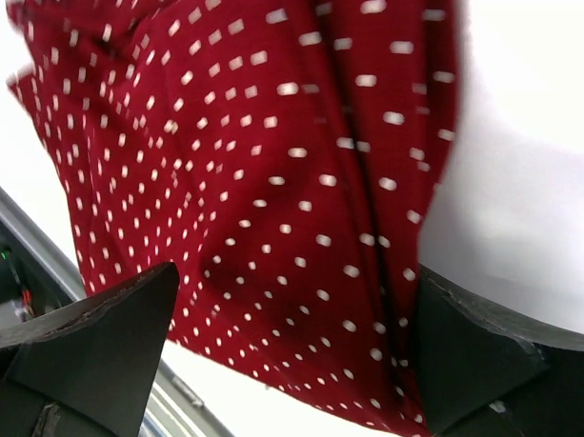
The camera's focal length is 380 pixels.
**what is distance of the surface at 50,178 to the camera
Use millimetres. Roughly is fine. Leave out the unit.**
310

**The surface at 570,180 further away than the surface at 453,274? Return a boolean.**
false

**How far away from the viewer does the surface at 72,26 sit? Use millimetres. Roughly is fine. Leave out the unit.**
180

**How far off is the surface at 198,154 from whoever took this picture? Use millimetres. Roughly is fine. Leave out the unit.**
152

